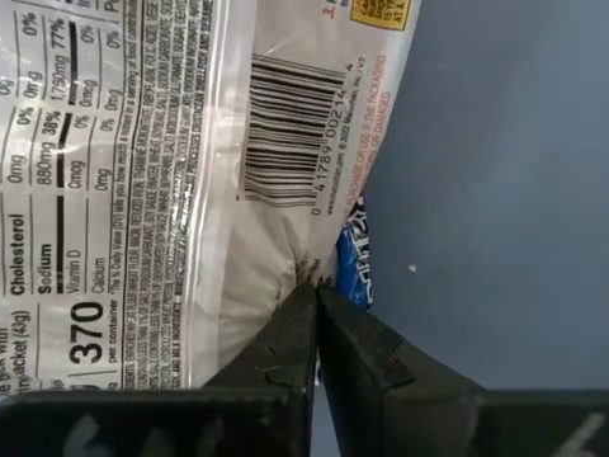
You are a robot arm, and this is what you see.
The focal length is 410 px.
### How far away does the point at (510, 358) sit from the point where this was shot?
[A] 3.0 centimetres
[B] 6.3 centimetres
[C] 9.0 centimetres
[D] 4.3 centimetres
C

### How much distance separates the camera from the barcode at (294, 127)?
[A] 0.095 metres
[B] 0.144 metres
A

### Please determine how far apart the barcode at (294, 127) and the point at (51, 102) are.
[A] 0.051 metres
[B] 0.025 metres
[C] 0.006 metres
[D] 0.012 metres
A

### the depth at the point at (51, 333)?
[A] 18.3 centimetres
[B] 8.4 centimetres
B

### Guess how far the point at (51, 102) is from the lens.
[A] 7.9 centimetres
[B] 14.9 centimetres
A

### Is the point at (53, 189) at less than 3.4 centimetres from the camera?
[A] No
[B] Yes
A

